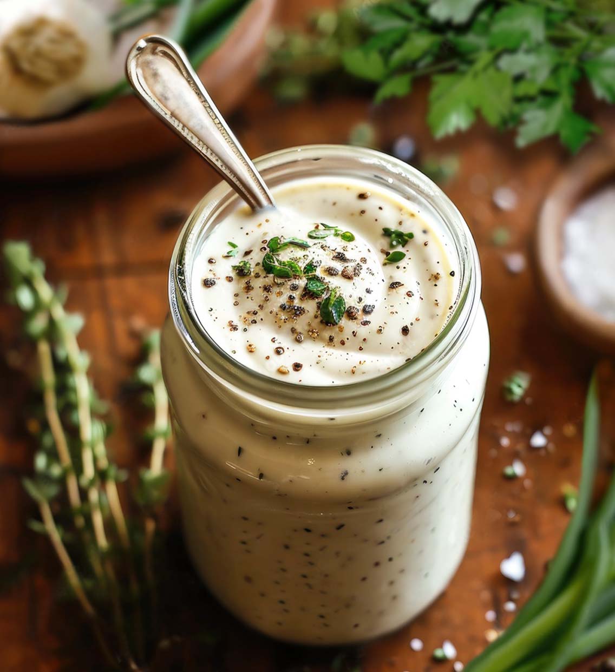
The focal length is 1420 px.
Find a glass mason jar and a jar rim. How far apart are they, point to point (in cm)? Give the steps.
Glass mason jar: at (327, 451), depth ≈ 34.3 cm
Jar rim: at (322, 392), depth ≈ 32.3 cm
Difference in the image plane ≈ 1.5 cm
Depth difference = 34.3 - 32.3 = 2.0 cm
Total distance = √(difference in the image plane² + depth difference²) = √(1.5² + 2.0²) = 2.5 cm
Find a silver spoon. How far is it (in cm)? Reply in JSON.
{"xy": [192, 113], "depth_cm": 35.8}
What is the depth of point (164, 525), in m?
0.445
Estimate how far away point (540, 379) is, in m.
0.470
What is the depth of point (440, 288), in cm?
35.2
